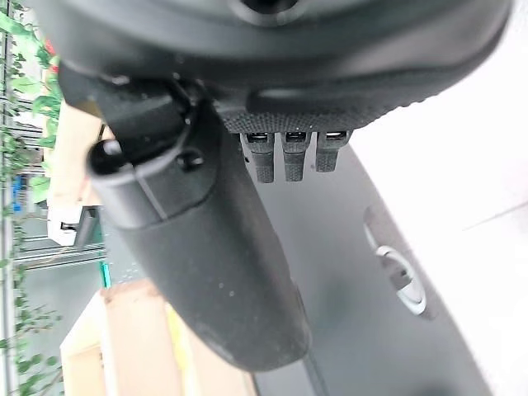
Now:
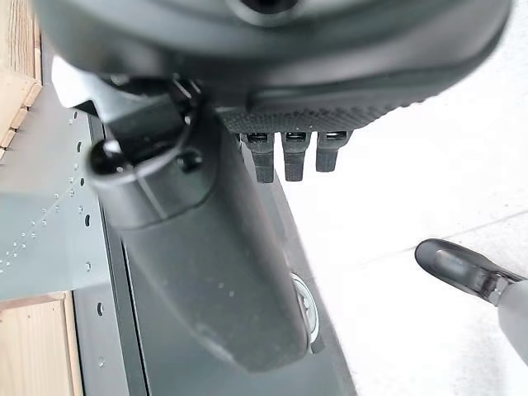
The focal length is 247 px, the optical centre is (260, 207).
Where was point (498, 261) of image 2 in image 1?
out of view
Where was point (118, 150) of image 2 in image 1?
on the gripper
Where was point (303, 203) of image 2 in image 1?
[388, 174]
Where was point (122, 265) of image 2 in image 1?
hidden
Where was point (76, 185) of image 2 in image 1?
hidden
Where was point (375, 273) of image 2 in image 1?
[487, 232]
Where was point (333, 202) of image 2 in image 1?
[424, 166]
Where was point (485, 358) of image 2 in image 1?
out of view
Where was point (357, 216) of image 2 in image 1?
[455, 176]
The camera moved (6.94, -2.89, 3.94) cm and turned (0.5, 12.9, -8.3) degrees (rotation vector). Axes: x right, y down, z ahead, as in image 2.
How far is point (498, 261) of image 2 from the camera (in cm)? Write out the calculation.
Match in image 1: out of view, so can't triangulate
Depth ≈ 40.9 cm
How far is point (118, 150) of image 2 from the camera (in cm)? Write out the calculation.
Match in image 1: it moves with the camera, so can't triangulate
Depth ≈ 6.2 cm
